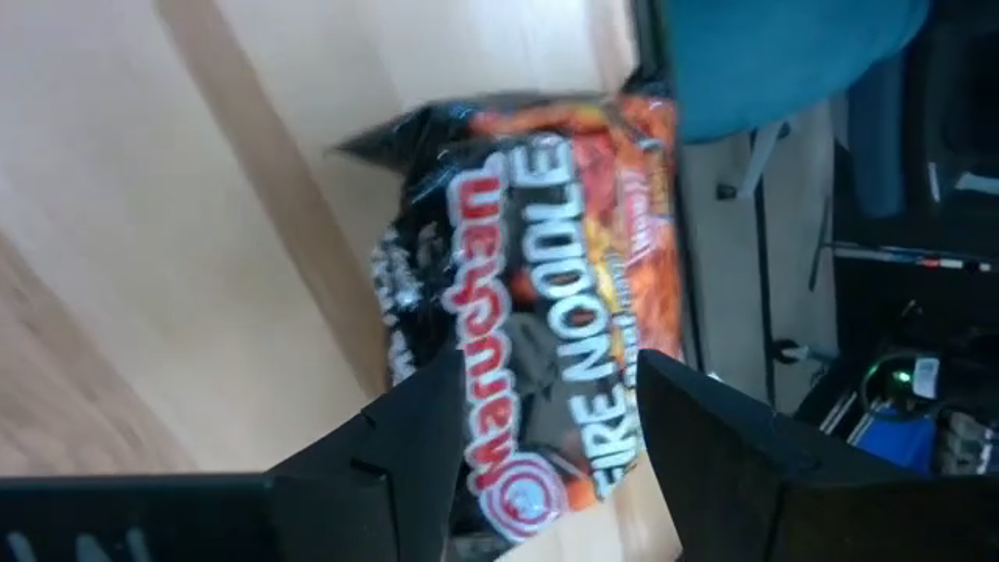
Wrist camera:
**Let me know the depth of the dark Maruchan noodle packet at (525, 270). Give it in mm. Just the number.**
124

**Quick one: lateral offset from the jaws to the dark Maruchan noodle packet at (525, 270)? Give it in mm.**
left: 5

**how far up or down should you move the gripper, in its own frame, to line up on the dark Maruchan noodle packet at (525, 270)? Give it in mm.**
up: 17

